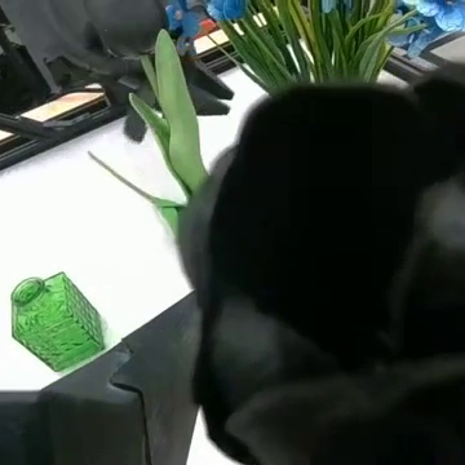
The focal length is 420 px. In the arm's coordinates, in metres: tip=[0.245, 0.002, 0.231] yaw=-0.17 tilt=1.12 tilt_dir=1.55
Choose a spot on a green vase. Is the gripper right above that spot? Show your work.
Green vase: pixel (57, 320)
Where the gripper would land: below the picture
Error right in the picture ~ -0.231 m
Error up in the picture ~ 0.125 m
Picture right, in the arm's axes = (cos(yaw), sin(yaw)) = (cos(-0.17), sin(-0.17)) = (0.986, -0.169)
Picture up, in the arm's axes = (-sin(yaw), cos(yaw)) = (0.169, 0.986)
Move = error right * picture right + error up * picture up = -0.231 * (0.986, -0.169) + 0.125 * (0.169, 0.986) = (-0.207, 0.162) m
New position = tip + move = (0.245, 0.002) + (-0.207, 0.162) = (0.038, 0.164) m
Distance to move = sqrt((-0.207)**2 + 0.162**2) = 0.263 m
Lined up (within 0.02 m)? 0.263 >= 0.02, so no
